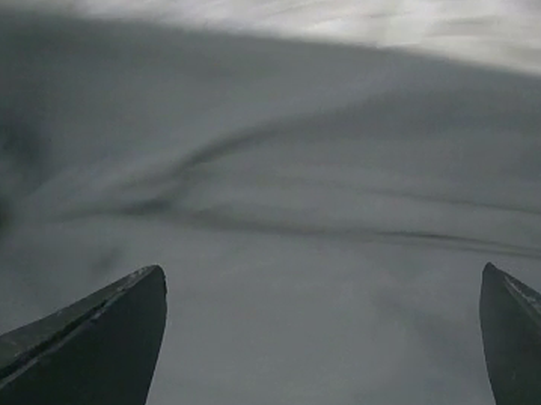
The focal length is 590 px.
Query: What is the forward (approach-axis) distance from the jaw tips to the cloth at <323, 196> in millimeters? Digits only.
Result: 99
